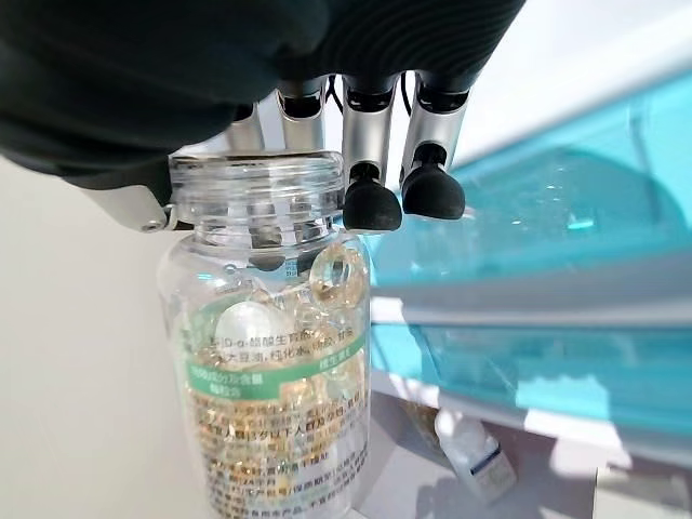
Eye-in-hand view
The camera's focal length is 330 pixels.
Looking through the camera, the point at column 403, row 412 is about 37.8 cm away.
From the viewpoint of this photo, the point at column 385, row 402 is 37.2 cm away.
